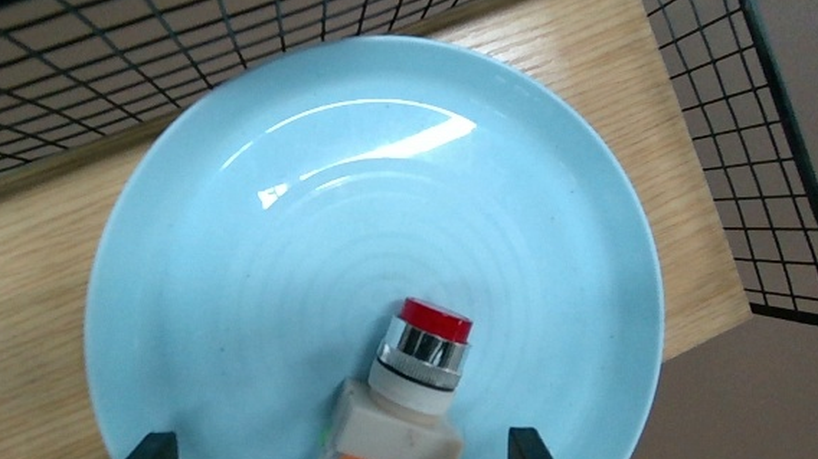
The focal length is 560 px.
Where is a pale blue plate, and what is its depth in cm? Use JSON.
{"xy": [349, 197], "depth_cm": 18.1}
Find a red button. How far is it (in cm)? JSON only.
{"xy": [399, 435], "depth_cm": 15.8}
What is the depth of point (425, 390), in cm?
16.3
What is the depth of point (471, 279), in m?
0.187
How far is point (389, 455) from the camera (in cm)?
15.8
